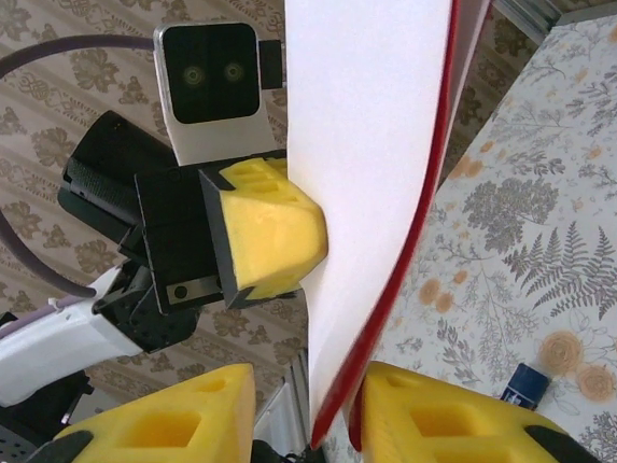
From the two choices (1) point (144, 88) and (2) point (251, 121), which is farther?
(1) point (144, 88)

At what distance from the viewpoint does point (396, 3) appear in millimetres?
72

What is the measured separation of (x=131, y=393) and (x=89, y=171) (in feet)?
2.340

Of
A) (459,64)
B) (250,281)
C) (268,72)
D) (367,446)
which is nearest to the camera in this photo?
(459,64)

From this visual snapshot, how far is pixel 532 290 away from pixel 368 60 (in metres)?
0.433

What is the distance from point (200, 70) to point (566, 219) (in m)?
0.423

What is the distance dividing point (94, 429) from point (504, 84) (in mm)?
828

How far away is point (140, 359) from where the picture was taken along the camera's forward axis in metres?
0.802

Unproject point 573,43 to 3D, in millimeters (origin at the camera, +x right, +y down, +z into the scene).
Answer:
(370, -263, 582)

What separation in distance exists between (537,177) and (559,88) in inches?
5.66

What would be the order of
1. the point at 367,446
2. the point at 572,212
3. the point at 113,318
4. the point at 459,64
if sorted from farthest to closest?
the point at 572,212
the point at 113,318
the point at 367,446
the point at 459,64

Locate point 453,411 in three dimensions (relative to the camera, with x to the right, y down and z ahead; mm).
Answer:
(25, 31, 72)

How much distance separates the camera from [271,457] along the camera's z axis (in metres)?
0.533

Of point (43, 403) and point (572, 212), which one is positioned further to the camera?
point (572, 212)

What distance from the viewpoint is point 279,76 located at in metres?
0.197

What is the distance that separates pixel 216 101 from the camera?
0.619ft

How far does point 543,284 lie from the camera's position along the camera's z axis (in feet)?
1.428

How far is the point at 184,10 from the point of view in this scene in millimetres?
626

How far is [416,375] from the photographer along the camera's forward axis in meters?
0.083

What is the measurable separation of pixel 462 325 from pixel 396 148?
47.6 centimetres

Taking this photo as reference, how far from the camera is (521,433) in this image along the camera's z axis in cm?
6.3

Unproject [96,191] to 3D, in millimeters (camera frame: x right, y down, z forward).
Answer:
(-127, -24, 247)

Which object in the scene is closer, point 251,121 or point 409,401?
point 409,401
